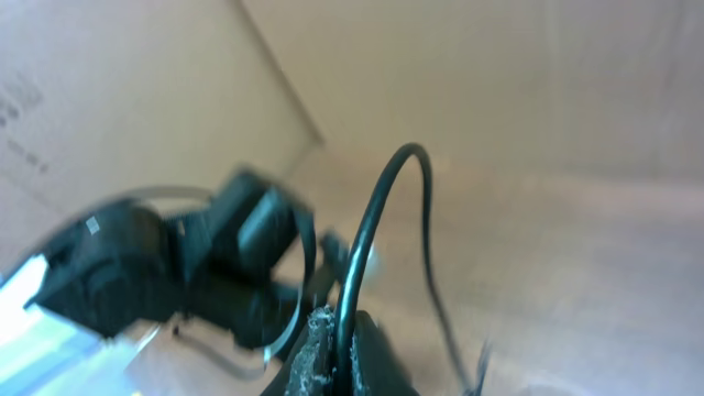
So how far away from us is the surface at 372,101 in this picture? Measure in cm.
83.4 centimetres.

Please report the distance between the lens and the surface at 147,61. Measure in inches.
32.5 inches.

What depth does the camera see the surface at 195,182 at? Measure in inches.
37.3 inches.

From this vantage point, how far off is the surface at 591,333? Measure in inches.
19.3 inches.

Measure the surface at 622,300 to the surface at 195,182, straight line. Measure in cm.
93.3 centimetres.

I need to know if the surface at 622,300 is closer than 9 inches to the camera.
No.

